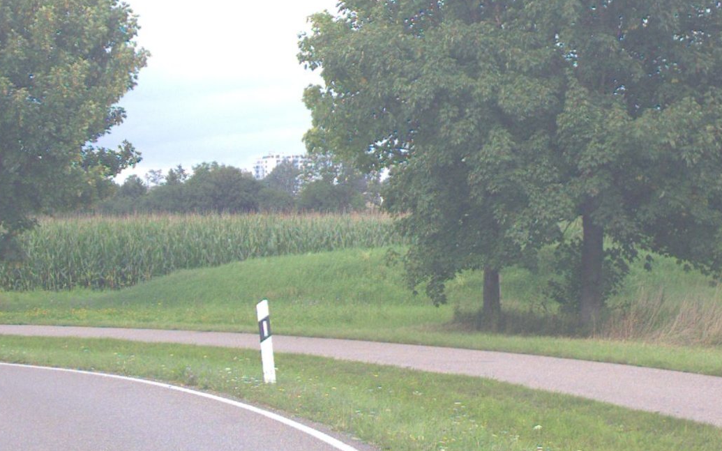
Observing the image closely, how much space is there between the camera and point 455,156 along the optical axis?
39.4 m

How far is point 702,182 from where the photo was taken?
3904cm

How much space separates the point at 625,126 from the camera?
3846cm

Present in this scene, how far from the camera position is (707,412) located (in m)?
23.8

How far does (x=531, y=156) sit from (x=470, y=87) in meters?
1.57

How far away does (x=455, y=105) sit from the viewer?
39472mm

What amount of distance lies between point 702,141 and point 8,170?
73.2 feet

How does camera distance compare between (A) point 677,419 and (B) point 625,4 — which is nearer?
(A) point 677,419

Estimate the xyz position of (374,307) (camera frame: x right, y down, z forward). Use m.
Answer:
(0.29, 1.72, 50.89)

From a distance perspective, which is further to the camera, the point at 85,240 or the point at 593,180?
the point at 85,240

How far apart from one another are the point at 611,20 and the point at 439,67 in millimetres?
6127

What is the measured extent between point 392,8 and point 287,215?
3424cm

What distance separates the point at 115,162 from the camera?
56.2 metres

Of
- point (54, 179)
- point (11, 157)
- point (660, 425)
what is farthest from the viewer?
point (11, 157)

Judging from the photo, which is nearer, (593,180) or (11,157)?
(593,180)

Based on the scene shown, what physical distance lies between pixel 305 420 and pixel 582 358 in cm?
1266

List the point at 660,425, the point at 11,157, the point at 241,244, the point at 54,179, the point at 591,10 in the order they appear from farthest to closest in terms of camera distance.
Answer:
the point at 241,244
the point at 11,157
the point at 54,179
the point at 591,10
the point at 660,425

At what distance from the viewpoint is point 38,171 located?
5708 centimetres

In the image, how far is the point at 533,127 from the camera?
39.8 m

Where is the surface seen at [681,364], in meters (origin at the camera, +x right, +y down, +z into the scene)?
(4.17, 1.81, 31.19)

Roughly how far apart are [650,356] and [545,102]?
23.2 ft

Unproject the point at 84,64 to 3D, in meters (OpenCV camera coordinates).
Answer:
(-6.51, -3.77, 56.23)

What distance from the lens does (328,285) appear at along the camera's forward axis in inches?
2291
